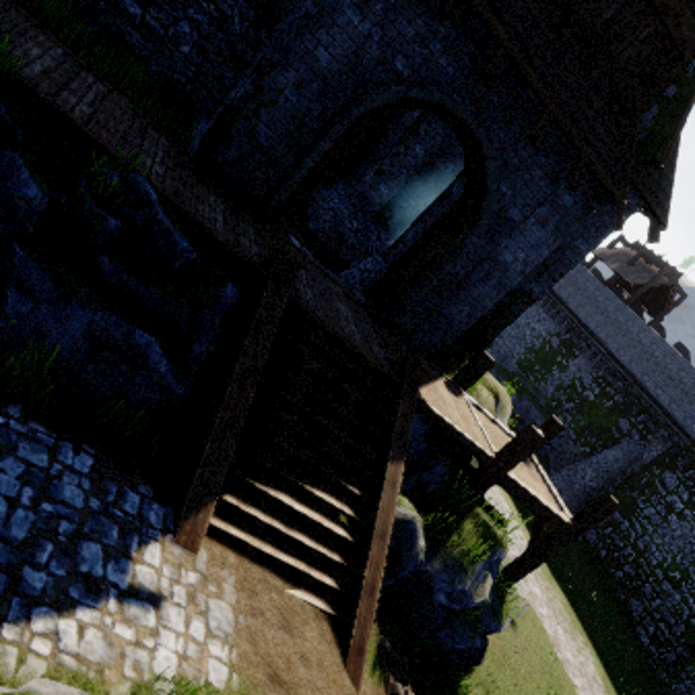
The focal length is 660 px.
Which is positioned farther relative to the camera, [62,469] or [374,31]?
[374,31]

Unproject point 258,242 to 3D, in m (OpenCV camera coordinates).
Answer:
(-1.49, -1.66, 11.56)

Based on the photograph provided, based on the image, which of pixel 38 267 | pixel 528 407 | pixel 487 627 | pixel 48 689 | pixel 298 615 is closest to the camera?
pixel 48 689

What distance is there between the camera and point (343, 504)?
979 cm

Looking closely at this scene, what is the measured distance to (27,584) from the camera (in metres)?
5.61

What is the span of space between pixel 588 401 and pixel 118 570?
38815mm

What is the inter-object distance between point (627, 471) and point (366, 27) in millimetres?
31162

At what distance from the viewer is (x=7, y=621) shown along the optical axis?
17.1 feet

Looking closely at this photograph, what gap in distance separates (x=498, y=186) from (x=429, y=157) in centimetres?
898

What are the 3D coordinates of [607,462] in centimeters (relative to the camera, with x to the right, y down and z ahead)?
(1448, 658, 3613)

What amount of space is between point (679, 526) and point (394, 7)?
96.3 ft

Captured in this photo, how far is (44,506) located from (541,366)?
1699 inches

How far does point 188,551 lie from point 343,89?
8150mm

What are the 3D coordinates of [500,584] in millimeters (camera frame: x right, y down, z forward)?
(3438, 5360, 14135)

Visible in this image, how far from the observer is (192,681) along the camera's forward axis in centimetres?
609

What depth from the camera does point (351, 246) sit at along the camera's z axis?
70.9 ft

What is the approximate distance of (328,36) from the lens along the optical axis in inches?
453

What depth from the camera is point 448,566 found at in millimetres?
10967

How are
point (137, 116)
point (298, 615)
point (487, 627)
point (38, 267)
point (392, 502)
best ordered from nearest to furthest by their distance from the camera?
1. point (38, 267)
2. point (298, 615)
3. point (392, 502)
4. point (137, 116)
5. point (487, 627)

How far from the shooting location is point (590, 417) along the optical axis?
40.2m

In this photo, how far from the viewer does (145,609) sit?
638 centimetres

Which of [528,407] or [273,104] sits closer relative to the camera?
[273,104]

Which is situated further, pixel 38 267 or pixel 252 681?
pixel 38 267
